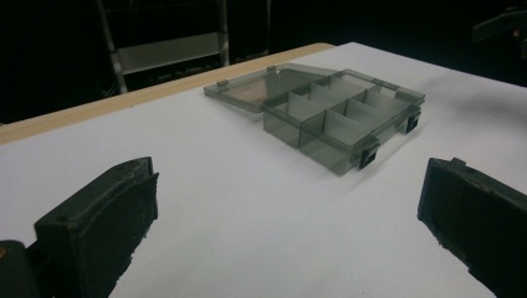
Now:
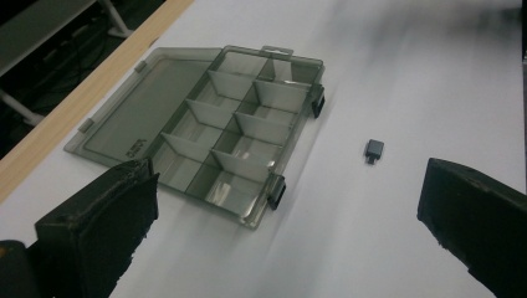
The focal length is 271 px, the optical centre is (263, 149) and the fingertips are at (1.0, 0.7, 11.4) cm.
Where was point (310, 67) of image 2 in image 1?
[411, 98]
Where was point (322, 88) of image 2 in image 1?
[419, 112]
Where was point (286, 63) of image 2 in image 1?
[392, 91]
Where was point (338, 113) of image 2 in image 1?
[426, 137]
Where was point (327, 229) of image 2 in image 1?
[404, 197]
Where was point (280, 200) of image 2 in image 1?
[367, 165]
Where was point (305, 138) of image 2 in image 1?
[394, 142]
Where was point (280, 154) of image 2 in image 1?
[382, 126]
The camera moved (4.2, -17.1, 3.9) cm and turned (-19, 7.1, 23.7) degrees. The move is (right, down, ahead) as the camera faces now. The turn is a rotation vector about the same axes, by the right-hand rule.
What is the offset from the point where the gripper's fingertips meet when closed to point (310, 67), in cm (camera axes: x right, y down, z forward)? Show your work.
Same point in image 1: (411, 98)
Lens distortion: small
Without the rotation = (411, 98) rotated by (19, -7.1, -23.7) degrees = (335, -55)
Disparity in y = -55 - 67 = -122 px
Pixels from centre = -55 - 149 = -204 px
Depth = (focal length * move down - pixels from centre * move ahead) / disparity = (271 * (-17.1) - (-204) * 3.9) / (-122) = (-4634.1 - (-795.6)) / (-122) = -3838.5 / (-122) = 31.5 cm
Right of the camera = (x - centre x) * depth / focal length = (310 - 263) * 31.5 / 271 = 5.5 cm
Down from the camera = (y - centre y) * depth / focal length = (67 - 149) * 31.5 / 271 = -9.5 cm
Offset = (right, down, depth) - fingertips = (5.5, -9.5, 31.5) - (1.0, 0.7, 11.4) = (4.5, -10.2, 20.1) cm
Between the fingers? no
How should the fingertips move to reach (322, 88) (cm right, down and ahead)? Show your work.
Same point in image 1: (419, 112)
Lens distortion: small
Without the rotation = (419, 112) rotated by (19, -7.1, -23.7) degrees = (348, -41)
Disparity in y = -41 - 88 = -129 px
Pixels from centre = -41 - 149 = -190 px
Depth = (focal length * move down - pixels from centre * move ahead) / disparity = (271 * (-17.1) - (-190) * 3.9) / (-129) = (-4634.1 - (-741)) / (-129) = -3893.1 / (-129) = 30.2 cm
Right of the camera = (x - centre x) * depth / focal length = (322 - 263) * 30.2 / 271 = 6.6 cm
Down from the camera = (y - centre y) * depth / focal length = (88 - 149) * 30.2 / 271 = -6.8 cm
Offset = (right, down, depth) - fingertips = (6.6, -6.8, 30.2) - (1.0, 0.7, 11.4) = (5.6, -7.5, 18.8) cm
Between the fingers? no
